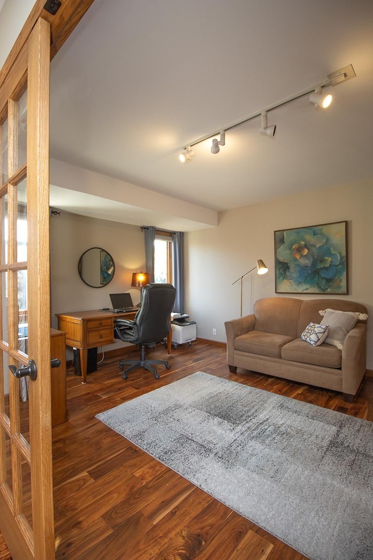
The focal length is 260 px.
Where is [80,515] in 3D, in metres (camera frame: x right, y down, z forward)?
(-0.57, 1.25, 1.38)

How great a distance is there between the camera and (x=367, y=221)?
329cm

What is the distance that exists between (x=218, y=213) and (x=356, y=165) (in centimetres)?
236

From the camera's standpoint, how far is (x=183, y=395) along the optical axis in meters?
2.75

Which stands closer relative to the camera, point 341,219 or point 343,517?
point 343,517

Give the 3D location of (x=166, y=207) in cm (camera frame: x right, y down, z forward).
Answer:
(-29, -105, 380)

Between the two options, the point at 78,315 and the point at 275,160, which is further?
the point at 78,315

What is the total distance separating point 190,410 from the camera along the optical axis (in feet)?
8.04

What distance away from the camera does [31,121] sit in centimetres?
86

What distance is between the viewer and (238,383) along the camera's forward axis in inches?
123

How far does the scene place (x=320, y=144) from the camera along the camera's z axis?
7.84ft

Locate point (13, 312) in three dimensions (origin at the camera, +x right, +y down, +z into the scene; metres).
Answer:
(-0.72, 0.14, 1.08)

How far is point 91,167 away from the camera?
2.86m

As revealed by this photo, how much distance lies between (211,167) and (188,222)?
5.33 feet

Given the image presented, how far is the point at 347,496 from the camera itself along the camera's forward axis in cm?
149

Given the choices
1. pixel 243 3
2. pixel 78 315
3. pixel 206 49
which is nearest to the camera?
pixel 243 3

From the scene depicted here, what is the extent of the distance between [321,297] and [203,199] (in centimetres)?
225

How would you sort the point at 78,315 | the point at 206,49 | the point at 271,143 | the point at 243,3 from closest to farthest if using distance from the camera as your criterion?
the point at 243,3 < the point at 206,49 < the point at 271,143 < the point at 78,315

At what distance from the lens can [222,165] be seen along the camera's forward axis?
281 centimetres

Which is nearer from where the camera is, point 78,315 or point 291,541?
point 291,541

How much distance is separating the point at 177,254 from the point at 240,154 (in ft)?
9.42

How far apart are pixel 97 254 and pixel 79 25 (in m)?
3.08

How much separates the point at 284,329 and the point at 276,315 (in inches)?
9.0
